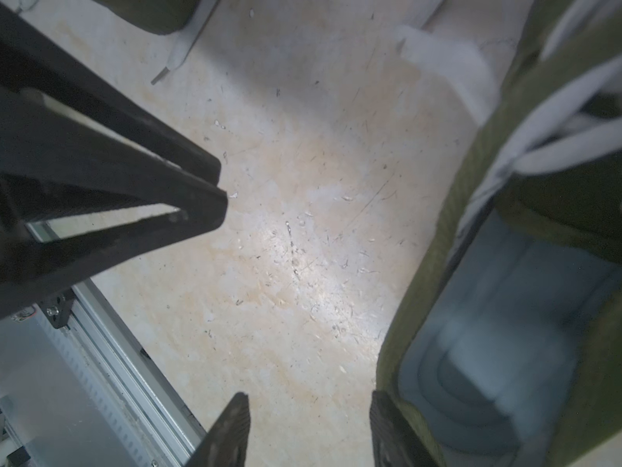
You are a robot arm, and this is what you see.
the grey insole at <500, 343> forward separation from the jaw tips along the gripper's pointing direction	0.034m.
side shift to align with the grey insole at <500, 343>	0.093m to the right.
